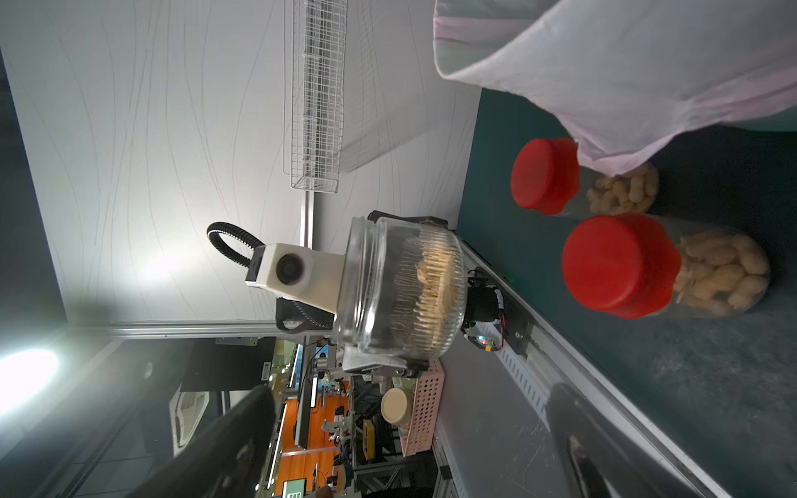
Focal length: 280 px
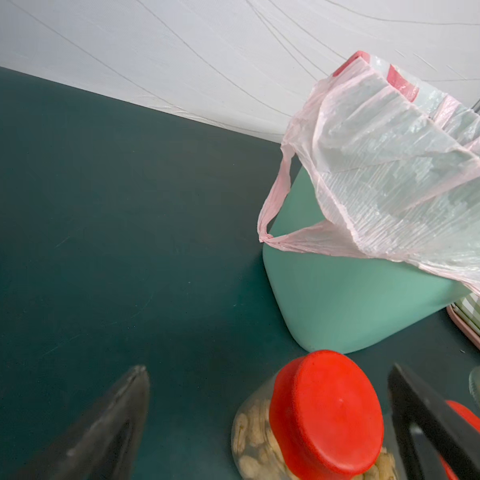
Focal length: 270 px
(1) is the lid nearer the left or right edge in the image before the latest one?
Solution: Right
